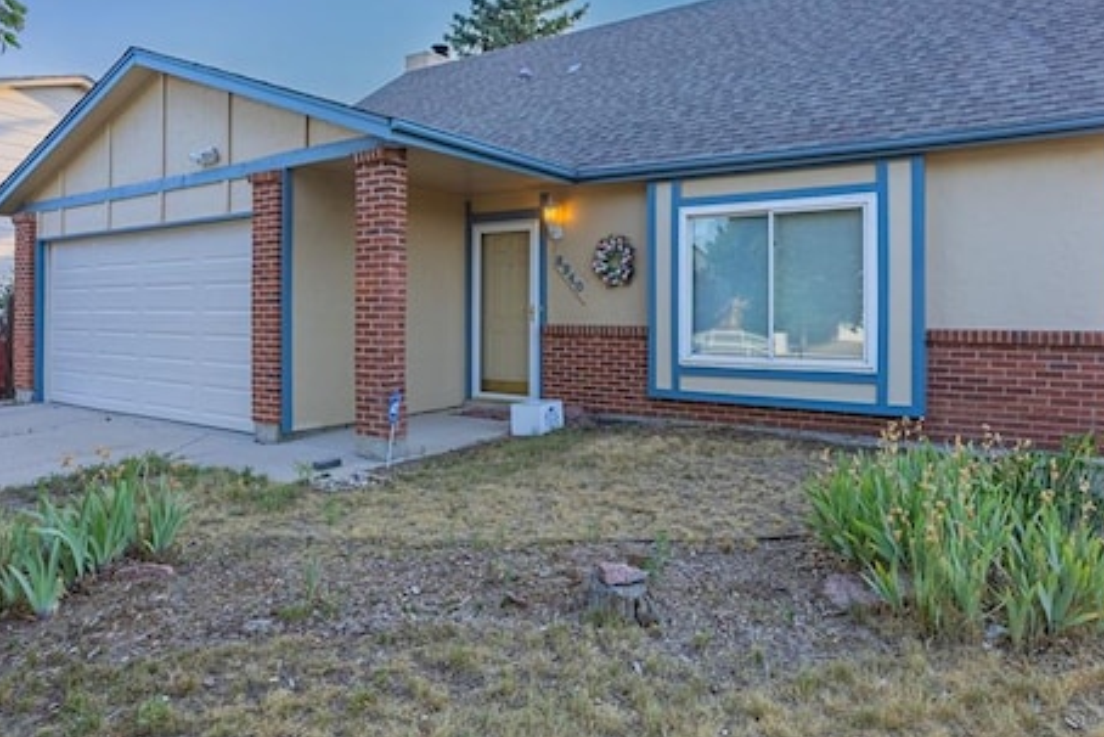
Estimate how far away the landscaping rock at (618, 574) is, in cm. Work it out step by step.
Edge pixels: (596, 574), (648, 574)
Real size ≈ 24.7 cm
Apparent size = 648 − 596 = 52 px
Focal length ≈ 740 px
Depth = focal length × real size / apparent size = 740 × 24.7 / 52 = 351.5 cm
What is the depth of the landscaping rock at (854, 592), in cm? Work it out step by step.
Edge pixels: (822, 593), (876, 593)
Real size ≈ 25.9 cm
Apparent size = 876 − 822 = 54 px
Depth = focal length × real size / apparent size = 740 × 25.9 / 54 = 354.9 cm
